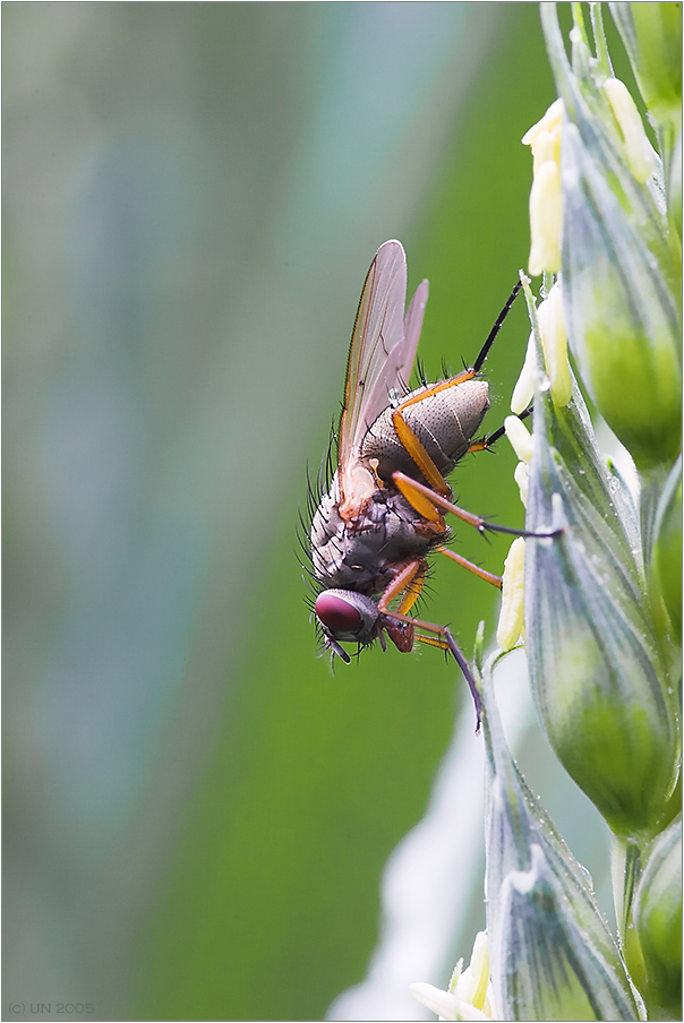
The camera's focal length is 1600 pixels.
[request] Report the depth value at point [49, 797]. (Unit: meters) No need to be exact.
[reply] Point [49, 797] lies at roughly 0.06 m from the camera.
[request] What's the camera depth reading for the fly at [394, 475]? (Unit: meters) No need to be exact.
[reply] In this image, the depth of the fly at [394, 475] is roughly 0.04 m.
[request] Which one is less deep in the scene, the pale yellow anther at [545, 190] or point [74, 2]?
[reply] Between the pale yellow anther at [545, 190] and point [74, 2], the lens is nearest to the pale yellow anther at [545, 190].
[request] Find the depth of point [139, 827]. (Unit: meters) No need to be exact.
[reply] Measured from the camera, point [139, 827] is 0.05 m away.
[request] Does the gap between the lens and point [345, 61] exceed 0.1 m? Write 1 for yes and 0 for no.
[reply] 0
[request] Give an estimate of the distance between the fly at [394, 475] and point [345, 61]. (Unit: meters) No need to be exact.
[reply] Measured point to point, the fly at [394, 475] and point [345, 61] are 0.02 m apart.
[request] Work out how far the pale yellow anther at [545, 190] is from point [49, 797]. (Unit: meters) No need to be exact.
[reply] The straight-line distance between the pale yellow anther at [545, 190] and point [49, 797] is 0.03 m.
